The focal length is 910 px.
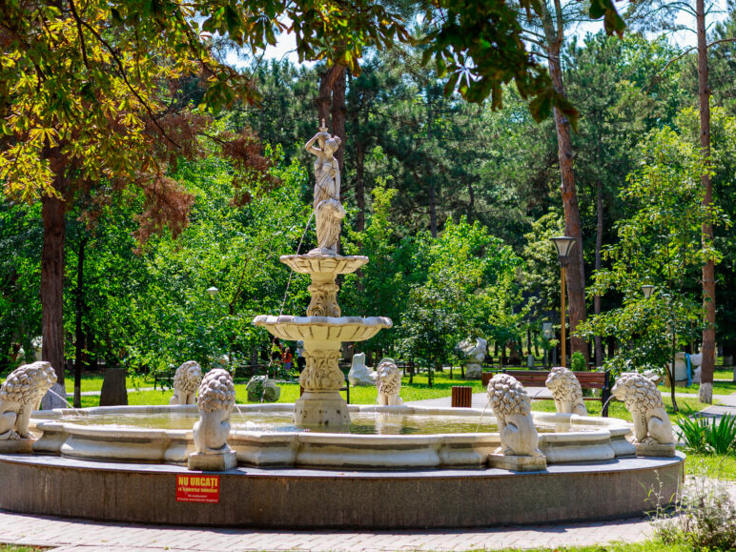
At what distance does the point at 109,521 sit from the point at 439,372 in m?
33.1

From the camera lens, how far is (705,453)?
13045 mm

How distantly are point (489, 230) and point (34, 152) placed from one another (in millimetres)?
42459

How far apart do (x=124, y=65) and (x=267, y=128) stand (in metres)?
28.8

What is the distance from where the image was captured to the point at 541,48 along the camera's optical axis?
25.3 meters

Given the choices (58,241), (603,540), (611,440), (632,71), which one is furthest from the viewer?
(632,71)

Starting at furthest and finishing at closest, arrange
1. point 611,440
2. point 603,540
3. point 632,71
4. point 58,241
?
point 632,71 → point 58,241 → point 611,440 → point 603,540

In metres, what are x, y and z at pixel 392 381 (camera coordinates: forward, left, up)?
(13.82, -0.37, -1.61)

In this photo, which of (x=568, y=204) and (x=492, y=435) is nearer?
(x=492, y=435)

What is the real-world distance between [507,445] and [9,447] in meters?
5.00

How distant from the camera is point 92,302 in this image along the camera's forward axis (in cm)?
2698

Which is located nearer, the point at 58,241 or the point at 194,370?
the point at 194,370

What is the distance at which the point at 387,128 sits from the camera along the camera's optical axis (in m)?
38.6

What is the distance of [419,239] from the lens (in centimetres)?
3858

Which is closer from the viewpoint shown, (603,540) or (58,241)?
(603,540)

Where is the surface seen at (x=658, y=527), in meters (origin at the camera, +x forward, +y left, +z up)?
(7.43, -2.35, -2.04)

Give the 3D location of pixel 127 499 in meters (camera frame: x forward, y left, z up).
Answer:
(8.04, 2.16, -2.00)

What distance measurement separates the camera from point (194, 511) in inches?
314

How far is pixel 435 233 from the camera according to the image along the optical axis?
151 ft

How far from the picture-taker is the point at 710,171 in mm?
24852

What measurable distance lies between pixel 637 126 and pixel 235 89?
36.3m

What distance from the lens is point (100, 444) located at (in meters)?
8.71

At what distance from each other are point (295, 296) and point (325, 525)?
21.2 m
